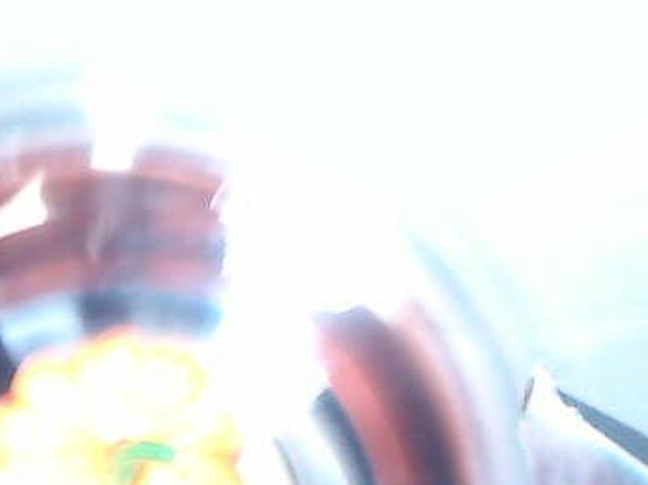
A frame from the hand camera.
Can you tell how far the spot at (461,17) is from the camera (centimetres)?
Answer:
about 45.6 centimetres
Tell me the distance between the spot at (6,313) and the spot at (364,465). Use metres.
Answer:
about 0.130 metres
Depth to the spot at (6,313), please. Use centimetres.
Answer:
about 27.9 centimetres
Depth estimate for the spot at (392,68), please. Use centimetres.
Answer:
about 43.5 centimetres
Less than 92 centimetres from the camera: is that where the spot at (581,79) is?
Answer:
yes
